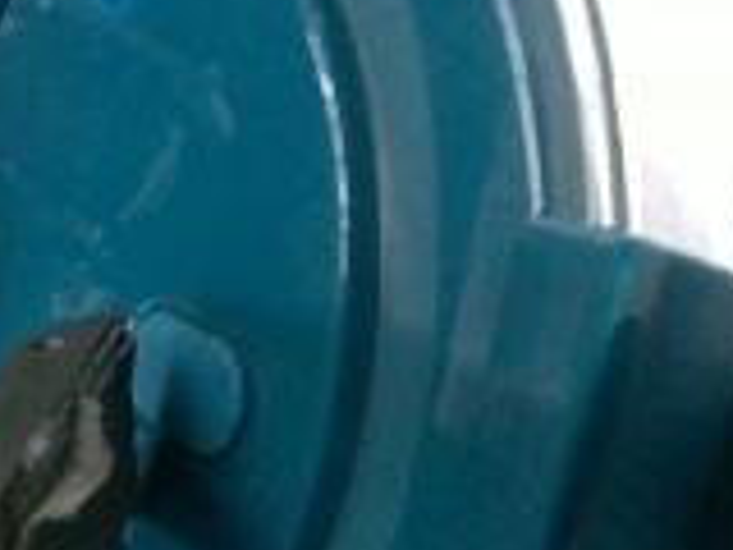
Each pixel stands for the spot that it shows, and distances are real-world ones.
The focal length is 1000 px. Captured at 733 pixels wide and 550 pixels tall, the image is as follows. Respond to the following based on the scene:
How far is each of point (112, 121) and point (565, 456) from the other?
75 mm

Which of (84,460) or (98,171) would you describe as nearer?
(84,460)

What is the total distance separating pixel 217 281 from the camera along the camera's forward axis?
0.094m

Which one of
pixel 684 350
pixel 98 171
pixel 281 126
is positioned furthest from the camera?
pixel 98 171

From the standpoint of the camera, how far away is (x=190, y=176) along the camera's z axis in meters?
0.100

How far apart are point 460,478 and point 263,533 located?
2.3 centimetres

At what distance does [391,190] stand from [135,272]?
0.128ft

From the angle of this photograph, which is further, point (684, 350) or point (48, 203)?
point (48, 203)

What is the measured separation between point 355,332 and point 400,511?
15 millimetres

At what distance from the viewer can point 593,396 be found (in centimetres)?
6.4

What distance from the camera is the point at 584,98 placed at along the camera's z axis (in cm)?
7.3

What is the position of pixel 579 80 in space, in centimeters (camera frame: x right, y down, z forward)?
(1.5, -1.4, 7.3)

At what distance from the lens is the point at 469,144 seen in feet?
0.246

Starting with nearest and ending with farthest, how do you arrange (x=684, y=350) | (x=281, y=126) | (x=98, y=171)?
(x=684, y=350) → (x=281, y=126) → (x=98, y=171)

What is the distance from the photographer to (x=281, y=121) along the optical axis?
8.9cm

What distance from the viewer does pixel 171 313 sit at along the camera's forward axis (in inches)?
3.86

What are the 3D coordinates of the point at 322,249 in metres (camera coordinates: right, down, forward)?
(-0.004, -0.002, 0.083)

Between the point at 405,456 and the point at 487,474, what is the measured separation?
10 mm

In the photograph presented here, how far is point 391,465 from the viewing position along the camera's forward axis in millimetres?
78

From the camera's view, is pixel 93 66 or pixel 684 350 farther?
pixel 93 66

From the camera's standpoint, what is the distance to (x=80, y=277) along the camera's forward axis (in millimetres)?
124

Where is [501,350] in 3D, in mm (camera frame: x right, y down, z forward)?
(9, 5, 68)
